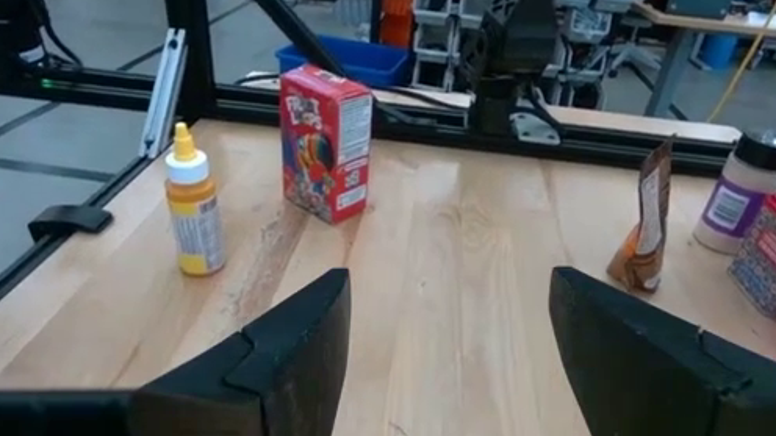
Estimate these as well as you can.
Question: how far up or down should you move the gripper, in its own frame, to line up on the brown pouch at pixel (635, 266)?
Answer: 13.1 cm down

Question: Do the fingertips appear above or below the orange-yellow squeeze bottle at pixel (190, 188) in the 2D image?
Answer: below

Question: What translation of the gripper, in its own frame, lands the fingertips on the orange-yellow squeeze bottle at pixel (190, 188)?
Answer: 15.7 cm to the left; 5.8 cm down; 23.5 cm forward

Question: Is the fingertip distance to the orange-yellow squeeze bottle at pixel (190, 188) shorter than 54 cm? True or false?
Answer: true

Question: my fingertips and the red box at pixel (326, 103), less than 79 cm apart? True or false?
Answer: true

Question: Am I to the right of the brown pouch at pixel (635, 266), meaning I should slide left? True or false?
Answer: false

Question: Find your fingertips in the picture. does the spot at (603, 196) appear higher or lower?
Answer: higher

